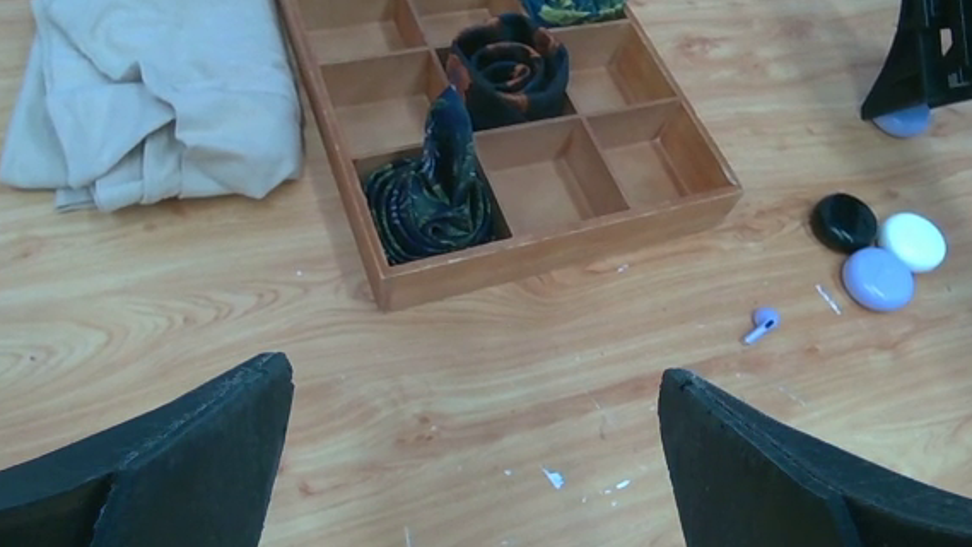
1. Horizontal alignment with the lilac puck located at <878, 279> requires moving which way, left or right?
From the hand's current position, the lilac puck located at <878, 279> is to the right.
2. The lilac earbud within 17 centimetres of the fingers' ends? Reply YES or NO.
NO
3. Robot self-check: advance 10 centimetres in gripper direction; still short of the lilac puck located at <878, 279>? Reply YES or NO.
YES
